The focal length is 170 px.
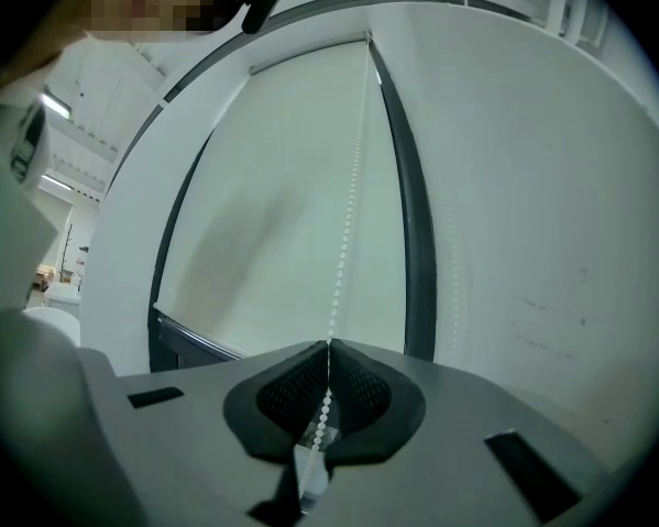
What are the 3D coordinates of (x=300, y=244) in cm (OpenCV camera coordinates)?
(-4.9, -3.2, 27.8)

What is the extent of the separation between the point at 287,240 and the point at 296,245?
0.02 meters

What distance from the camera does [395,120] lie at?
28.3 cm

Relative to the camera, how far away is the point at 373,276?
0.762ft

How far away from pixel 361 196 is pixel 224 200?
361mm

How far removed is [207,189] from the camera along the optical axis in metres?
0.44

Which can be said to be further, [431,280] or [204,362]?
[204,362]

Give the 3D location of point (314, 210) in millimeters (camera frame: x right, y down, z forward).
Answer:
(-28, -94, 286)

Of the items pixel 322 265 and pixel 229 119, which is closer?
pixel 322 265

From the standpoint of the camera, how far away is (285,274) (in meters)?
0.28

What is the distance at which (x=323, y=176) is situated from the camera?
0.975 feet

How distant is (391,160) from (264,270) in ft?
1.02

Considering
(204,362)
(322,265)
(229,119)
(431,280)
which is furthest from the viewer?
(229,119)

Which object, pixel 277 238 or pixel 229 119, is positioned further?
pixel 229 119

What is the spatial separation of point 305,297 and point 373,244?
5.22 inches

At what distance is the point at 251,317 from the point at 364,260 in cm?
22.4

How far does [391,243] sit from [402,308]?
0.311 feet

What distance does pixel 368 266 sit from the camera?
0.781 ft

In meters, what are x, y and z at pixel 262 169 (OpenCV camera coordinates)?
(-0.168, -0.231, 0.363)

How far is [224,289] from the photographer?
31.8 cm

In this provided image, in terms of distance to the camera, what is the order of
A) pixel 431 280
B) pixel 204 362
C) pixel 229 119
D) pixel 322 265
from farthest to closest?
pixel 229 119 → pixel 204 362 → pixel 322 265 → pixel 431 280

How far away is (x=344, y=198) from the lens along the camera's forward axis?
0.27 metres

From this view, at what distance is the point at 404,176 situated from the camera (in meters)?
0.25
